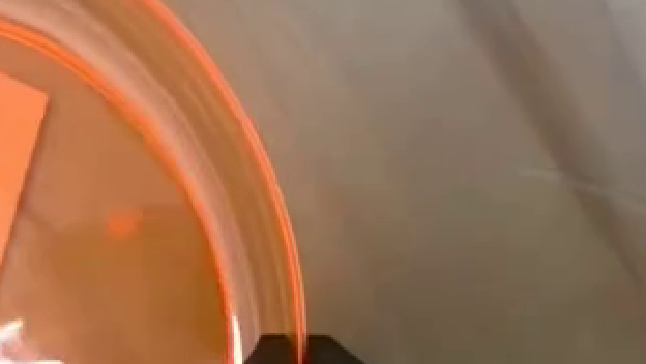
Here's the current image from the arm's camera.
(1) How far is the surface at (x=326, y=106) from me, looking through this camera? I need it in cm. Number only.
Solution: 11.3
(2) Give the depth of the surface at (x=52, y=187) relative to the camera. I need it in cm. Number only.
Solution: 11.7
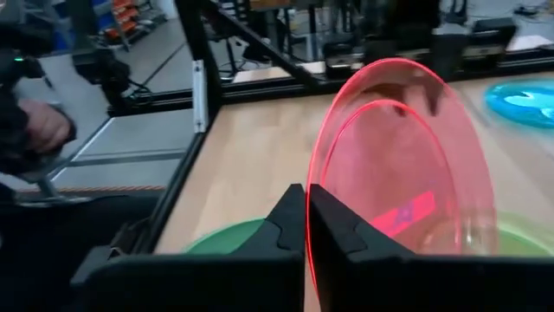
(3) How far is the surface at (x=368, y=152) from me, looking through this camera? I need it in cm. Number only.
Solution: 14.2
(4) Give the depth of the surface at (x=280, y=117) relative to the camera. I need it in cm. Number only.
Solution: 56.7
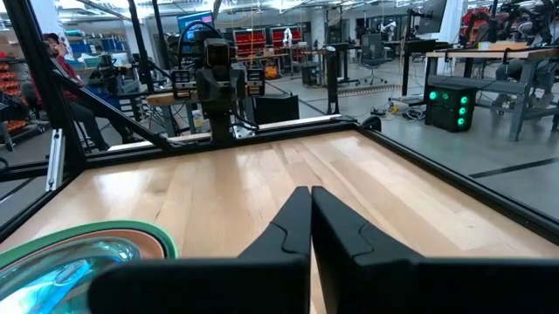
(5) How far is the surface at (x=297, y=270) from me, looking through this camera? I need it in cm. Number only.
Solution: 3.5
(6) Give the depth of the surface at (x=500, y=118) relative to the camera. I need it in cm. Number only.
Solution: 399.1
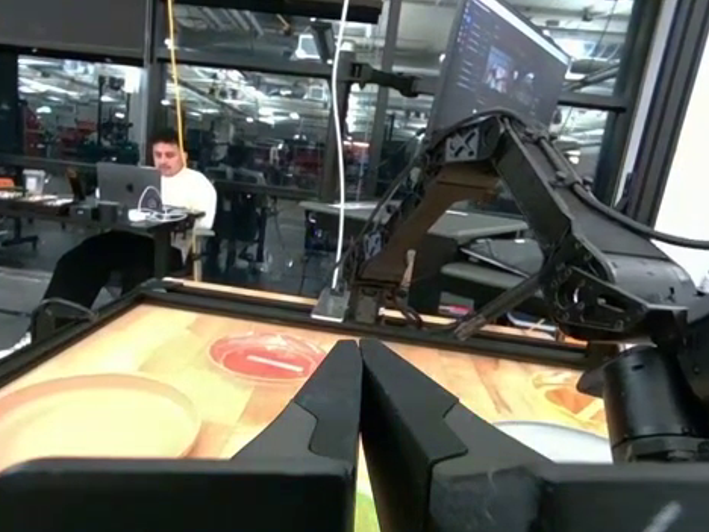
(7) How far is the surface at (x=443, y=394) from me, looking through this camera? I need it in cm. Number only.
Solution: 8.0
(8) Give the depth of the surface at (x=115, y=316) relative to the camera. I need it in cm. Number only.
Solution: 70.5
